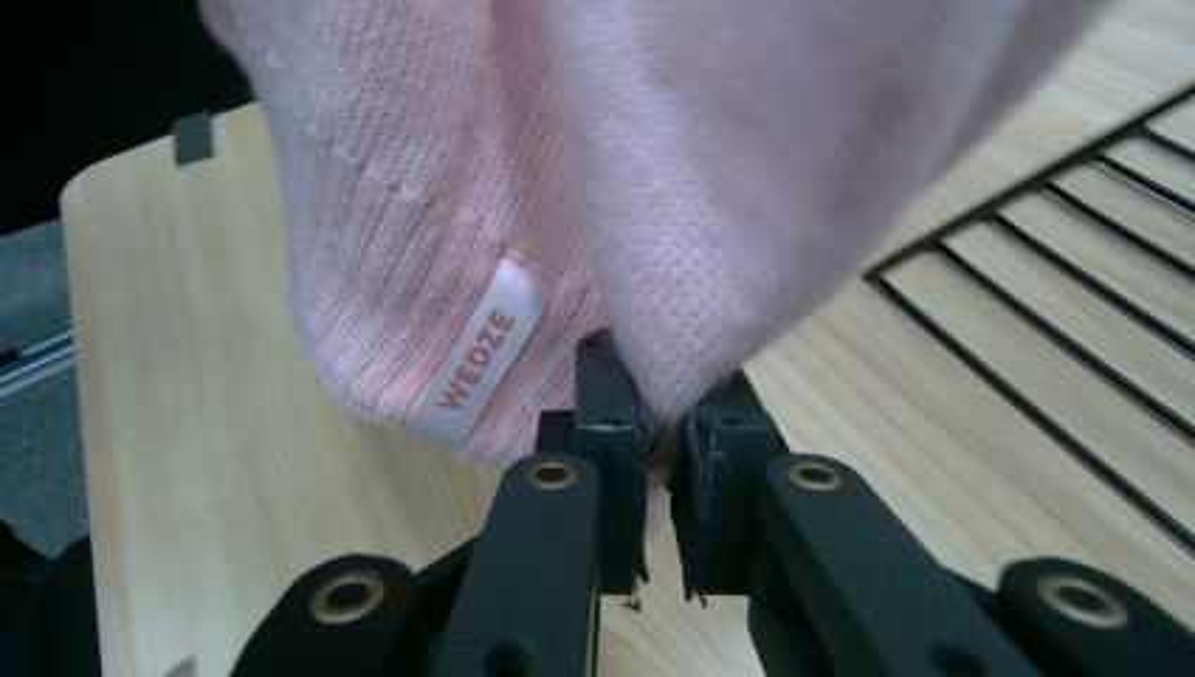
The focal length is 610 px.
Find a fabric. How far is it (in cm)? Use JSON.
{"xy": [683, 148], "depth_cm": 8.0}
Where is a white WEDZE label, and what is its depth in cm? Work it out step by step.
Location: (508, 314)
Edges: (458, 342), (506, 370)
Size in the image = sqrt((506 - 458)^2 + (370 - 342)^2) = 56 px
True size: about 1.1 cm
Distance from the camera = focal length * true size / size in the image = 610 * 1.1 / 56 = 12.0 cm
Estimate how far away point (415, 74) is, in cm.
8.9
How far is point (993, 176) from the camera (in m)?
0.268
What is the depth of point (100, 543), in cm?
20.6
